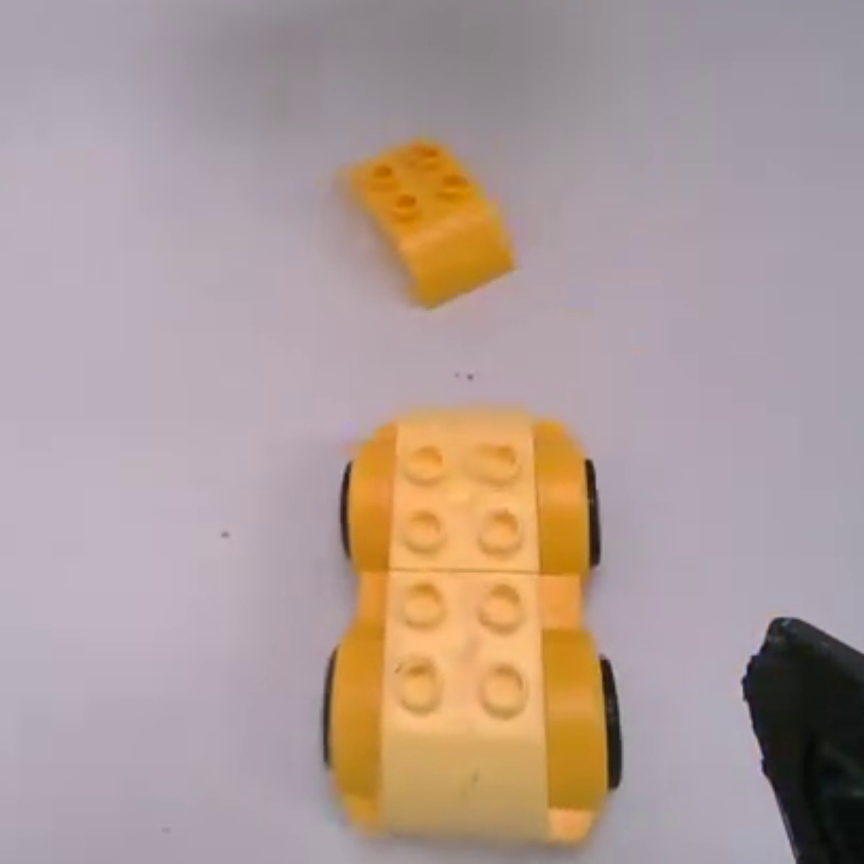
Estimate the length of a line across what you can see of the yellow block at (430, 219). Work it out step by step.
Actual span ≈ 3.3 cm
Edge pixels: (389, 244), (479, 191)
Span in the image = √((479 − 389)² + (244 − 191)²) = 104 px
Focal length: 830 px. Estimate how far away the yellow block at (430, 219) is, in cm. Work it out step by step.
Depth = focal length × actual span / span in the image = 830 × 3.3 / 104 = 26.3 cm
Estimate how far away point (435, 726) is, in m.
0.159
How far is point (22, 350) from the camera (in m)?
0.284
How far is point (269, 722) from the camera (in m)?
0.202
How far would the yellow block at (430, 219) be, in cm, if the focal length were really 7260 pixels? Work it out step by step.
Depth = focal length × actual span / span in the image = 7260 × 3.3 / 104 = 230.4 cm
